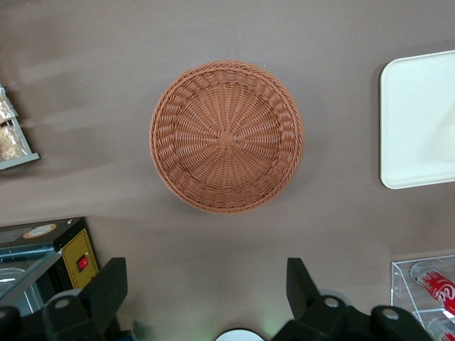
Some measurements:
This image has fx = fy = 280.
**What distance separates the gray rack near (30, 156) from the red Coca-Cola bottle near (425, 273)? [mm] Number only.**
898

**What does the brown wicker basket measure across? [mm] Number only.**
287

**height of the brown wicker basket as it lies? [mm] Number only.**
61

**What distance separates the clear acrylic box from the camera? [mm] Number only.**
673

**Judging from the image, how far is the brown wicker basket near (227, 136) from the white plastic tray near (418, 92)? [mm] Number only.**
392

